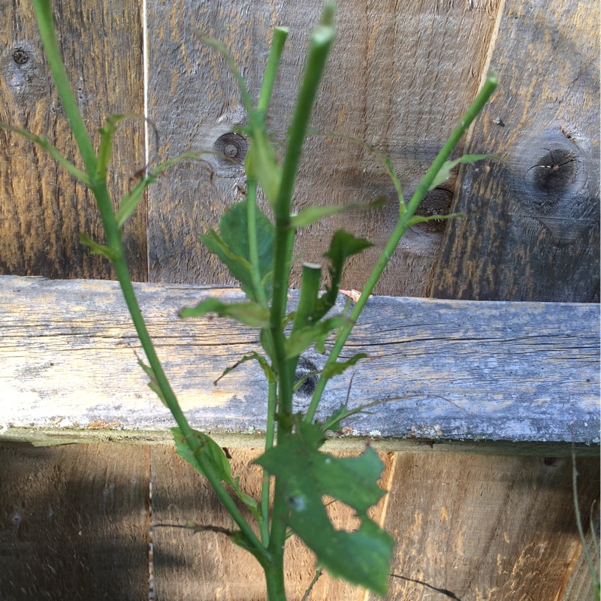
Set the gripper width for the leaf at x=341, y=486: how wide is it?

Probably around 51 mm.

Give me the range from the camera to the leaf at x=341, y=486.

Estimated at 397 mm.

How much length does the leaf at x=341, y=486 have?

I make the leaf at x=341, y=486 about 84 mm.

